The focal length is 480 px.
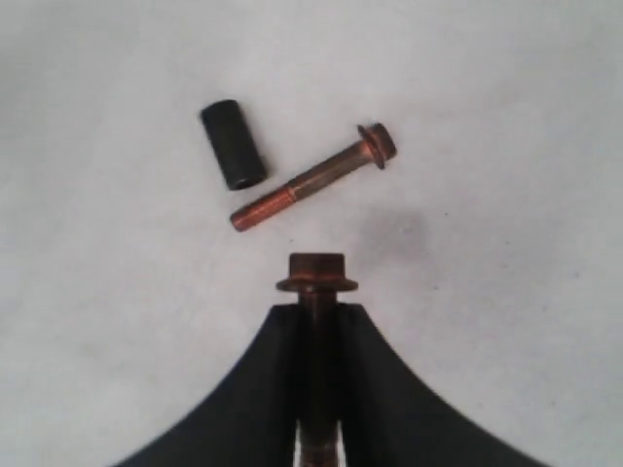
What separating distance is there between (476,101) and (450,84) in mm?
14

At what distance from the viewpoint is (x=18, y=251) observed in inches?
8.76

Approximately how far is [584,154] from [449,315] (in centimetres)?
9.0

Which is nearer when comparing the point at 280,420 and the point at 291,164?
the point at 280,420

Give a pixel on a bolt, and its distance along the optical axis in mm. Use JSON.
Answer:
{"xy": [316, 273], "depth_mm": 108}

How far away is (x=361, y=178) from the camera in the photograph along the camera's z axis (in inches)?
8.39

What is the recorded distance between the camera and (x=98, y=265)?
8.67 inches

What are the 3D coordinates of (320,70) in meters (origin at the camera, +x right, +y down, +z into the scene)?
(0.004, -0.064, 0.215)

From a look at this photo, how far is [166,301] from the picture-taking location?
0.714ft

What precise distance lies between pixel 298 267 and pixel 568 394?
0.525 ft

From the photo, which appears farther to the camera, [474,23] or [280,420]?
[474,23]

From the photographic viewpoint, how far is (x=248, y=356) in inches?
3.54

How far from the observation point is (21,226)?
223 mm

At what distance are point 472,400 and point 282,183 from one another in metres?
0.125

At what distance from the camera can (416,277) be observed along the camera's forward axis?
211mm

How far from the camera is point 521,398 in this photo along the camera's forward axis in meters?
0.207

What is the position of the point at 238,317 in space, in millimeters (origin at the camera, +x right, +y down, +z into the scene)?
(-33, 47, 215)
